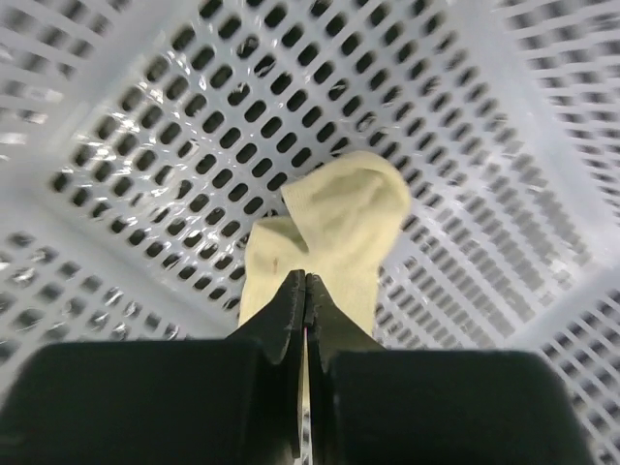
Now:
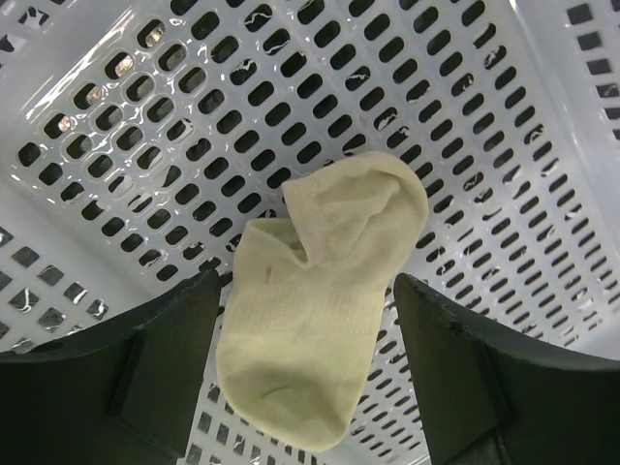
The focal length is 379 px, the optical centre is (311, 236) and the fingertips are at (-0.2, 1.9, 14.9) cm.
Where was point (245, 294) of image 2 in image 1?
[257, 285]
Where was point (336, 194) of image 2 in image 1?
[328, 192]
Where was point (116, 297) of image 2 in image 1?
[145, 298]
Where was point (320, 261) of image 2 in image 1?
[319, 251]
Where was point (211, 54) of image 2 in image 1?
[210, 82]
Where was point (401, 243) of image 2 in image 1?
[388, 228]
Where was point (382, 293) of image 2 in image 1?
[374, 272]
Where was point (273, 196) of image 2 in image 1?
[273, 197]
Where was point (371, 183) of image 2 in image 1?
[358, 179]
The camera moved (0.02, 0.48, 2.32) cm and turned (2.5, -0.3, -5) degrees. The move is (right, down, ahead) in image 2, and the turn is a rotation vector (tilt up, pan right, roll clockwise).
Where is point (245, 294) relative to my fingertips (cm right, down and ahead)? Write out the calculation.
Same point in image 1: (257, 285)
Lens distortion: small
Without the rotation = (257, 285) rotated by (-2.5, 0.3, 5) degrees = (254, 297)
Disparity in x = 254 - 245 = 9 px, too small to triangulate
Depth by eye ≈ 15.7 cm
Right of the camera = (x - centre x) * depth / focal length = (245 - 311) * 15.7 / 379 = -2.7 cm
Down from the camera = (y - centre y) * depth / focal length = (294 - 236) * 15.7 / 379 = 2.4 cm
Offset = (right, down, depth) - fingertips = (-2.7, 2.4, 15.7) - (-0.2, 1.9, 14.9) = (-2.5, 0.5, 0.8) cm
Between the fingers? maybe
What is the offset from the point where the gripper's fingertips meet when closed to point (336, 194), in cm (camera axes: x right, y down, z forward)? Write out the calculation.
Same point in image 1: (328, 192)
Lens distortion: small
Without the rotation = (328, 192) rotated by (-2.5, 0.3, 5) degrees = (333, 210)
Disparity in y = 210 - 194 = 16 px
Pixels from centre = 210 - 236 = -26 px
Depth = (focal length * move down - pixels from centre * move ahead) / disparity = (379 * 0.48 - (-26) * 2.32) / 16 = (181.92 - (-60.32)) / 16 = 242.24 / 16 = 15.1 cm
Right of the camera = (x - centre x) * depth / focal length = (336 - 311) * 15.1 / 379 = 1.0 cm
Down from the camera = (y - centre y) * depth / focal length = (194 - 236) * 15.1 / 379 = -1.7 cm
Offset = (right, down, depth) - fingertips = (1.0, -1.7, 15.1) - (-0.2, 1.9, 14.9) = (1.2, -3.6, 0.2) cm
Between the fingers? no
